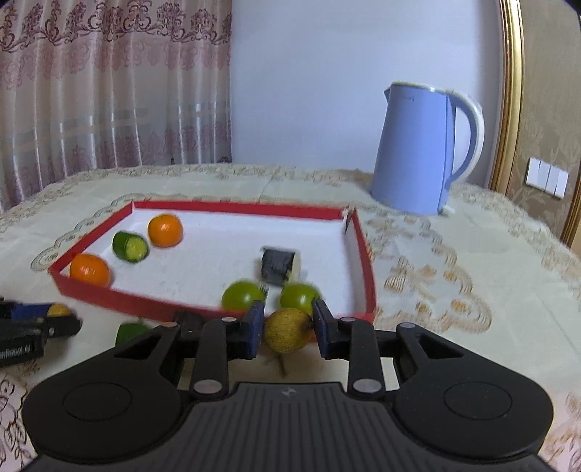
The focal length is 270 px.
(1) At what distance from the camera does point 304,363 appear?
Solution: 18.2 cm
(2) How much is the distance from point 304,363 to point 517,239?
Solution: 46.6 cm
(3) Where along the depth axis is point 210,443, counting from the camera?
Solution: 3.9 cm
